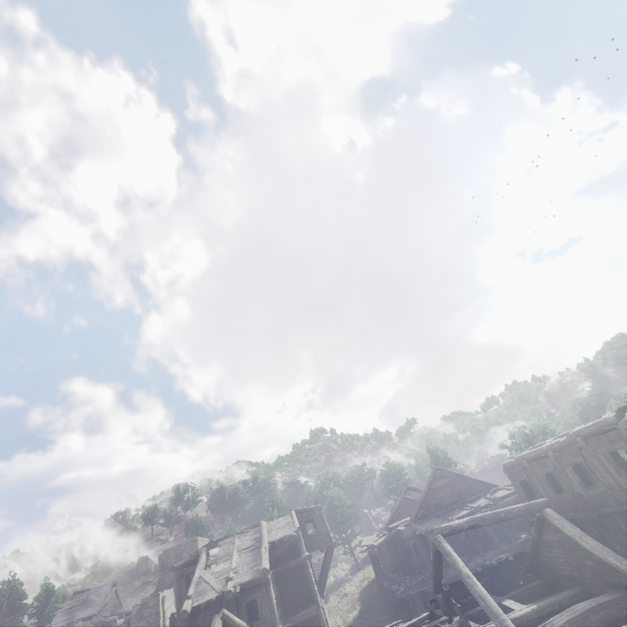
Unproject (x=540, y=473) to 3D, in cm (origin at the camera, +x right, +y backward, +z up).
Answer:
(1180, -1631, -833)

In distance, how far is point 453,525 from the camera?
13430 mm

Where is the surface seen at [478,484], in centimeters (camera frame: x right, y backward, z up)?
(1416, -2689, -1466)

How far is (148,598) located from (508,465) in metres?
35.2

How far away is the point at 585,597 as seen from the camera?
11.7 meters

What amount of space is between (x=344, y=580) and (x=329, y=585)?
192 centimetres

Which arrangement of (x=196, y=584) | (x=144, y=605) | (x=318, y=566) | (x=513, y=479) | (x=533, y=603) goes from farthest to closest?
(x=318, y=566)
(x=144, y=605)
(x=196, y=584)
(x=513, y=479)
(x=533, y=603)

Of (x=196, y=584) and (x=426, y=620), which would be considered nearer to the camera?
(x=426, y=620)

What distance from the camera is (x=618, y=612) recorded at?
9.94 m

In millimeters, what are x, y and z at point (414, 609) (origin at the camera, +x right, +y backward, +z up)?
(6934, -21438, -20265)

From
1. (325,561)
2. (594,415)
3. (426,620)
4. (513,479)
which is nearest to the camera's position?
(426,620)

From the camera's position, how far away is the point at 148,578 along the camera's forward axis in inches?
2982

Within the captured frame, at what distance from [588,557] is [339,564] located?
38.8m

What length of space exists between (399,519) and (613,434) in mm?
31419

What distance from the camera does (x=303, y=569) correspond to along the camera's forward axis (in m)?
23.3

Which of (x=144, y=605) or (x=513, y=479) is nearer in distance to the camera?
(x=513, y=479)

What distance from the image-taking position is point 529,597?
43.8 ft

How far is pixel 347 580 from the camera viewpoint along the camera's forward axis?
3522 centimetres

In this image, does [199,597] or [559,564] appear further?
[199,597]

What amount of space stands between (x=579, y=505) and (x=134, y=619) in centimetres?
3821

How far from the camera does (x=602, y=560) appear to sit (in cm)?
1100

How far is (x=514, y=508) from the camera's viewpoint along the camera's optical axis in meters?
13.5

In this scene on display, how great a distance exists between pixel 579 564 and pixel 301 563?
60.5 ft
